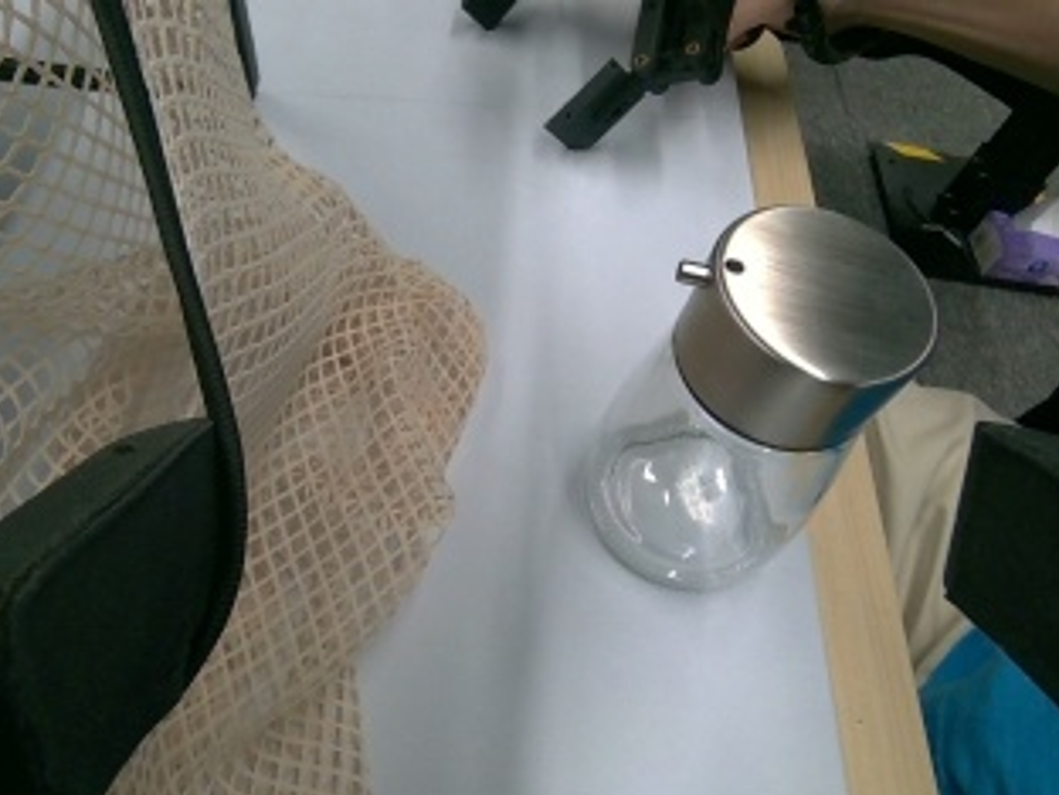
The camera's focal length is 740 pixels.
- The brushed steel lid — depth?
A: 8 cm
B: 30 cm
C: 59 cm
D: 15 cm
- D: 15 cm
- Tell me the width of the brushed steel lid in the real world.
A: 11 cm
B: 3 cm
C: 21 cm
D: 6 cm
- D: 6 cm
